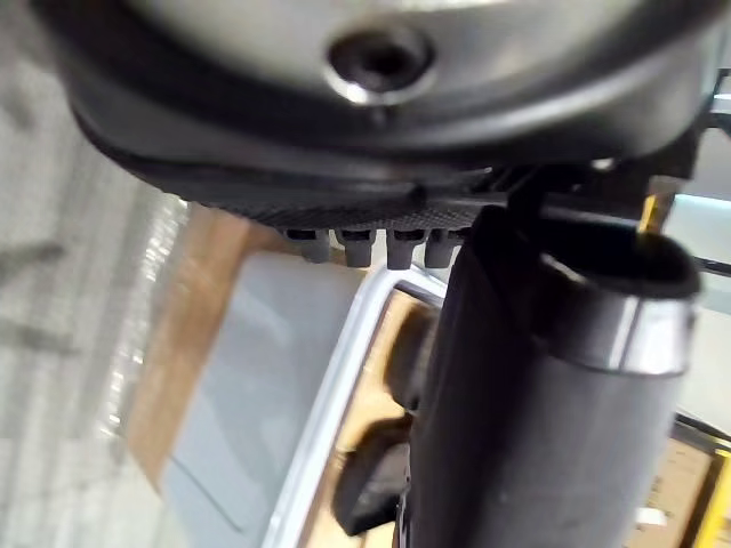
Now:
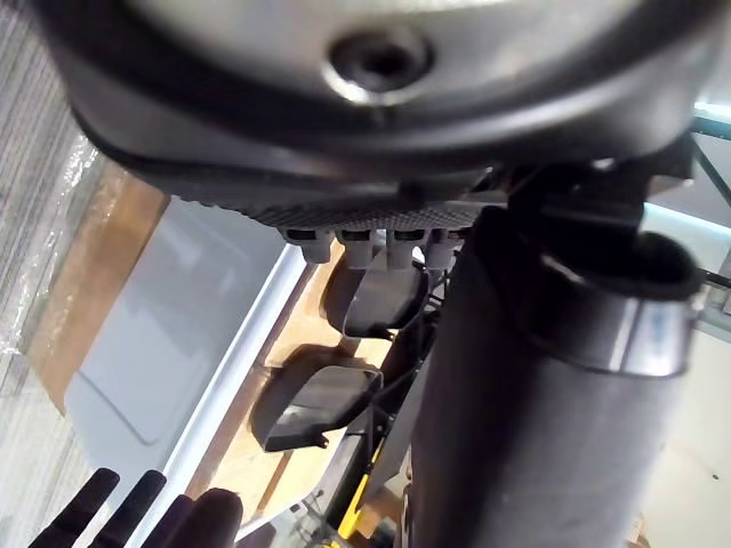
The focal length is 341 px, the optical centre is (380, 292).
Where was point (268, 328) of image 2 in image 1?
[337, 410]
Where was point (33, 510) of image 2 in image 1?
out of view
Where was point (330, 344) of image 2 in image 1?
[396, 417]
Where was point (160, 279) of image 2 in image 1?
[236, 360]
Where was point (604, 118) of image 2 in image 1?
on the gripper
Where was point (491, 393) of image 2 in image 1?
on the gripper
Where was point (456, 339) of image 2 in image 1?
on the gripper
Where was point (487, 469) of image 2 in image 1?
on the gripper
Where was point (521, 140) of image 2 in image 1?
on the gripper
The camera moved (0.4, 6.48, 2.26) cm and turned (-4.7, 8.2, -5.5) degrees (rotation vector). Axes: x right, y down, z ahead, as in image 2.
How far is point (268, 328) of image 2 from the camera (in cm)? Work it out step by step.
Match in image 1: (337, 410)
Lens distortion: small
Corrected for the turn = (337, 410) rotated by (4.7, -8.2, 5.5) degrees = (278, 376)
Parallax in y = 376 − 328 = 48 px
Pixels from centre = 376 − 292 = 84 px
Depth = (focal length × move down − pixels from centre × move ahead) ÷ parallax = (341 × 6.48 − 84 × 2.26) ÷ 48 = (2209.68 − 189.84) ÷ 48 = 2019.84 ÷ 48 = 42.1 cm
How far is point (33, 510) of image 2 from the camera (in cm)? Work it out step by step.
Match in image 1: out of view, so can't triangulate
Depth by eye ≈ 80.2 cm
